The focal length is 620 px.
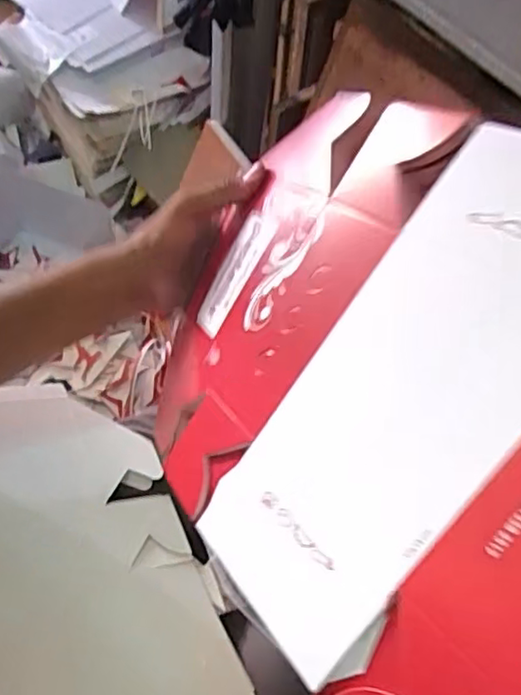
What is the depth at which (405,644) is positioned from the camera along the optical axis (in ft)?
0.872

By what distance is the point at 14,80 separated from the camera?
1.432 metres

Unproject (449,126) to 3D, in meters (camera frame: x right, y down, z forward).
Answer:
(0.098, -0.114, 0.359)

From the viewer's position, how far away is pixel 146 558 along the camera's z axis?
1.633 feet

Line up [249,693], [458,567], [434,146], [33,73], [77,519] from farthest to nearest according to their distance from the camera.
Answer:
1. [33,73]
2. [77,519]
3. [249,693]
4. [434,146]
5. [458,567]

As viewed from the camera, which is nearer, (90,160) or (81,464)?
(81,464)

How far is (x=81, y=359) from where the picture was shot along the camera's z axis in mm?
1075

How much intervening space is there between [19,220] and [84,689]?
3.586 feet

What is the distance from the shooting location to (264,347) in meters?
0.392

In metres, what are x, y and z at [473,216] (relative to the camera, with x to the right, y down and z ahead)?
(0.102, -0.061, 0.328)

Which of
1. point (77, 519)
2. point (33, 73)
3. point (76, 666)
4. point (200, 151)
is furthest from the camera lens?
point (33, 73)

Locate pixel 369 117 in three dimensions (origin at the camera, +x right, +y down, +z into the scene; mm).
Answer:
(64, -137, 409)

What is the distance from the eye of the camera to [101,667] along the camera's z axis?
409 mm

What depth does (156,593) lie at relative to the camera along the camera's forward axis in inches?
18.88

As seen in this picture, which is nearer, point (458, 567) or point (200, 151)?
point (458, 567)

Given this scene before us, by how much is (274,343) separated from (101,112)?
0.901m

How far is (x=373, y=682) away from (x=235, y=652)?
23.7cm

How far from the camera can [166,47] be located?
119.0cm

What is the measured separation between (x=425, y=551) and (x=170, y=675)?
256 mm

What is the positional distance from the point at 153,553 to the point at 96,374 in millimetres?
603

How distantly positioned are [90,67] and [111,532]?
962 mm

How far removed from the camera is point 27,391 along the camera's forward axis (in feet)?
1.870
